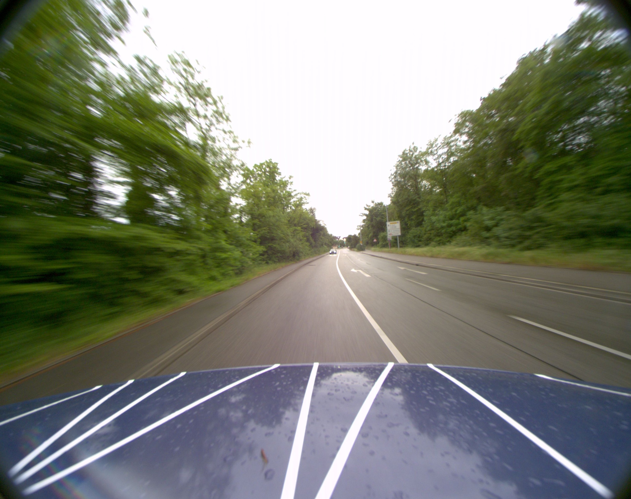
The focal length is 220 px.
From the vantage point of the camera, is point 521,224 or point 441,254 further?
point 441,254

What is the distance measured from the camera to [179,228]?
27.0 feet

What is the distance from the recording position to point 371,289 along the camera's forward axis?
8.78m

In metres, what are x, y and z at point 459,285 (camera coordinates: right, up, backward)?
(5.54, -1.31, -8.59)

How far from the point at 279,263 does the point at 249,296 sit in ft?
48.0

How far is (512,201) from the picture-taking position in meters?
22.0

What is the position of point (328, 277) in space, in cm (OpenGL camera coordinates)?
(65, -149, -1281)

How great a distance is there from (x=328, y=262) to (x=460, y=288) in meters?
18.9

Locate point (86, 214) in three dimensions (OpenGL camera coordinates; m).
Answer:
(-7.70, 1.25, -7.39)

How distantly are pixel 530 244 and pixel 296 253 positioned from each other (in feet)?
67.1

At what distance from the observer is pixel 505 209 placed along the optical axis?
1981cm

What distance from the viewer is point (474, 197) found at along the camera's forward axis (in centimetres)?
2456

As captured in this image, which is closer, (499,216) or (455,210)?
(499,216)

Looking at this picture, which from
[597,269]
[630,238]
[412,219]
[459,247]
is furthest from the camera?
[412,219]

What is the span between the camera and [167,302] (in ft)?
19.4

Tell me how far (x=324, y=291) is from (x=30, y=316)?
722cm

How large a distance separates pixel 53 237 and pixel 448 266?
16.4 metres

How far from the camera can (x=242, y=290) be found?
895 centimetres

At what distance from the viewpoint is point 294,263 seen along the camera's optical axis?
23.9 metres

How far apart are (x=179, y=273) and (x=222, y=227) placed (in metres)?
5.44

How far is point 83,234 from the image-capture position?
4.43m

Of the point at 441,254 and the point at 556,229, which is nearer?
the point at 556,229

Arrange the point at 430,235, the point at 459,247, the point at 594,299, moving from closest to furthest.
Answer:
the point at 594,299 < the point at 459,247 < the point at 430,235
